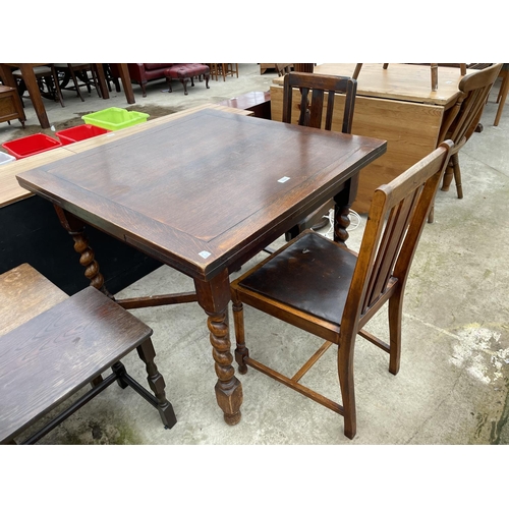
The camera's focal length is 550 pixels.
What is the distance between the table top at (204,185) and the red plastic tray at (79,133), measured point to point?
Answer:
167.1 cm.
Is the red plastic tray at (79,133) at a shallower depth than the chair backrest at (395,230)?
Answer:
No.
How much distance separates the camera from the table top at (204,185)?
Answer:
178.1 cm.
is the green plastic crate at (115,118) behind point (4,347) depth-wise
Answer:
Yes.
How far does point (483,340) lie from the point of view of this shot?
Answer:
224.3 cm.
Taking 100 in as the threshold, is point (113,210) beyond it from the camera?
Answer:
No.
